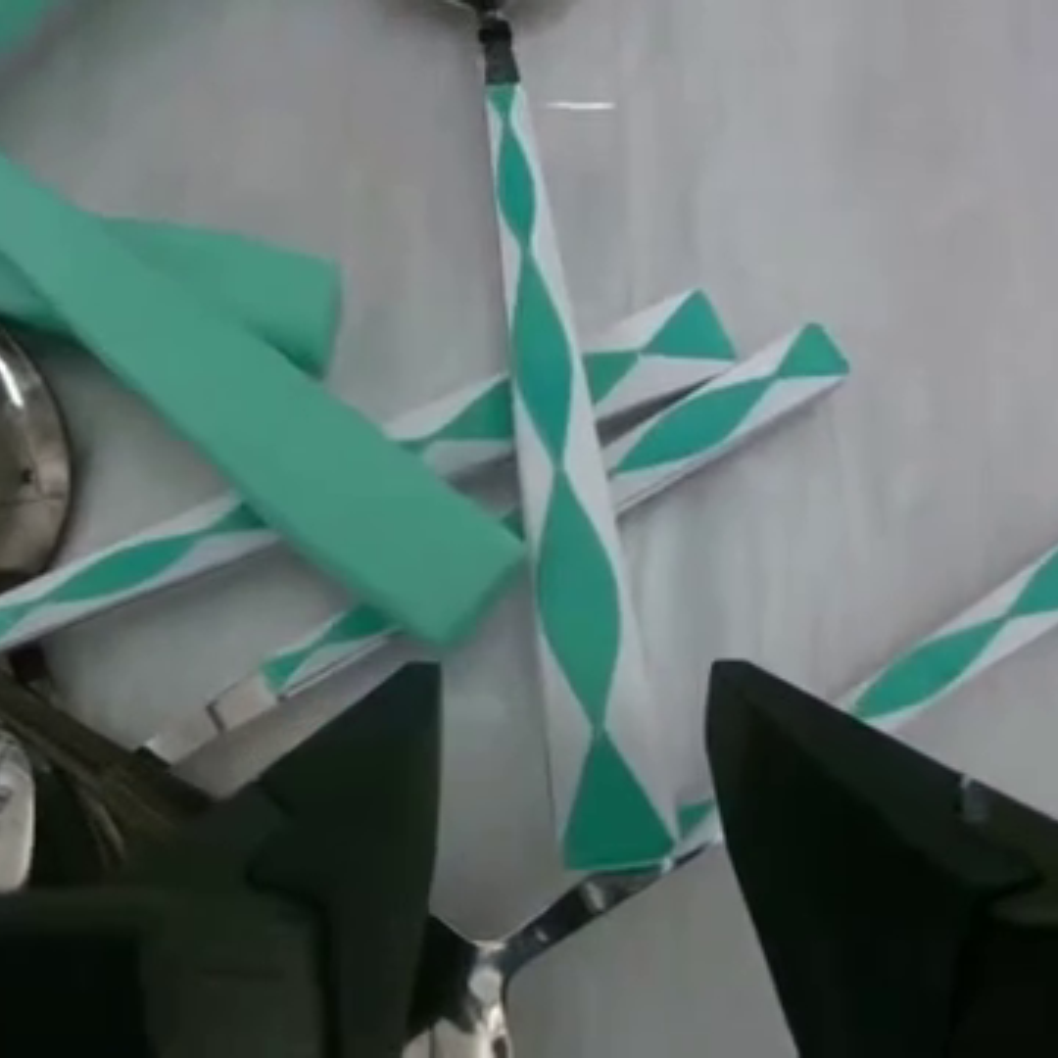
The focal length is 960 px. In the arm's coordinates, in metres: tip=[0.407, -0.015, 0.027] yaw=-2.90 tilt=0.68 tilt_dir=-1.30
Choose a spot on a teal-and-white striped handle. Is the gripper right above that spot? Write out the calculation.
Teal-and-white striped handle: at (545, 442)
Spot straight below the gripper: (560, 722)
Gap right in the image ~ -0.002 m
Gap up in the image ~ 0.038 m
Image right, in the arm's axes = (cos(yaw), sin(yaw)) = (cos(-2.90), sin(-2.90)) = (-0.971, -0.239)
Image up, in the arm's axes = (-sin(yaw), cos(yaw)) = (0.239, -0.971)
Move = gap right * image right + gap up * image up = -0.002 * (-0.971, -0.239) + 0.038 * (0.239, -0.971) = (0.011, -0.036) m
New position = tip + move = (0.407, -0.015) + (0.011, -0.036) = (0.418, -0.051) m
Distance to move = sqrt(0.011**2 + (-0.036)**2) = 0.038 m
Lined up (within 0.02 m)? 0.038 >= 0.02, so no
